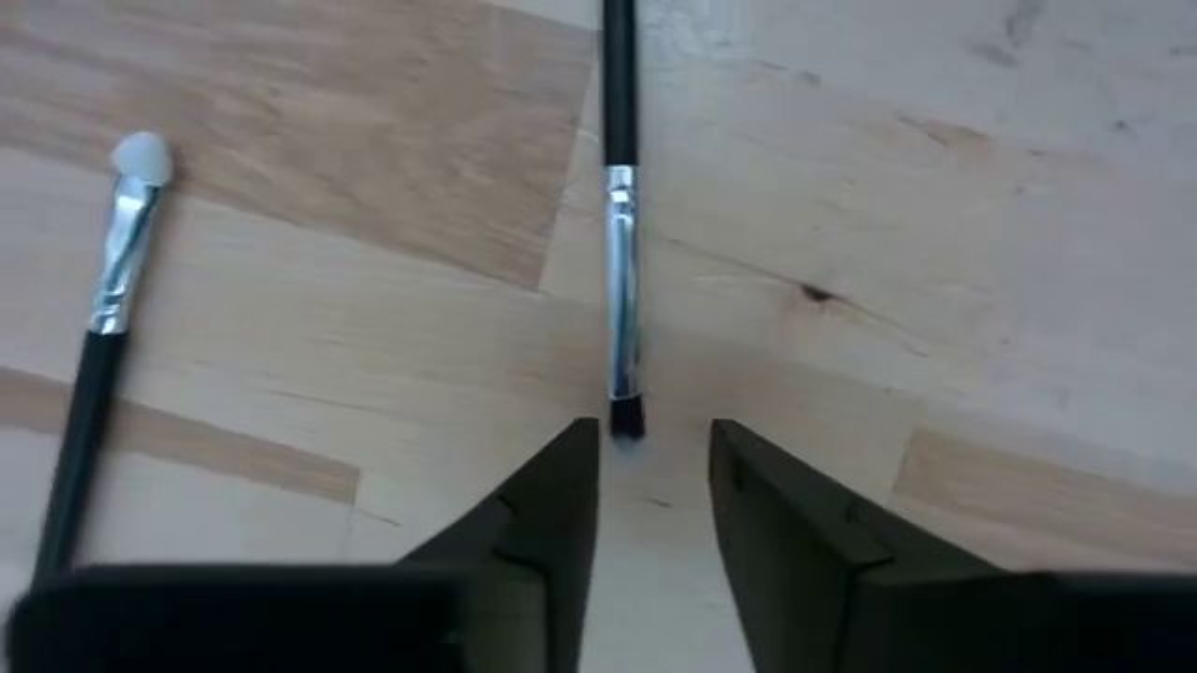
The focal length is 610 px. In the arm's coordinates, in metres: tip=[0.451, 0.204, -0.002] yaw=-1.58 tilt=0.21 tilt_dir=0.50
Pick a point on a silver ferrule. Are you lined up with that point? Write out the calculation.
Silver ferrule: at (620, 281)
Spot straight below the gripper: (658, 432)
Offset right in the picture ≈ -0.007 m
Offset up in the picture ≈ 0.028 m
Picture right, in the arm's axes = (cos(yaw), sin(yaw)) = (cos(-1.58), sin(-1.58)) = (-0.009, -1.000)
Picture up, in the arm's axes = (-sin(yaw), cos(yaw)) = (1.000, -0.009)
Move = offset right × picture right + offset up × picture up = -0.007 × (-0.009, -1.000) + 0.028 × (1.000, -0.009) = (0.028, 0.007) m
New position = tip + move = (0.451, 0.204) + (0.028, 0.007) = (0.479, 0.211) m
Distance to move = √(0.028² + 0.007²) = 0.029 m
Lined up (within 0.02 m)? 0.029 ≥ 0.02, so no
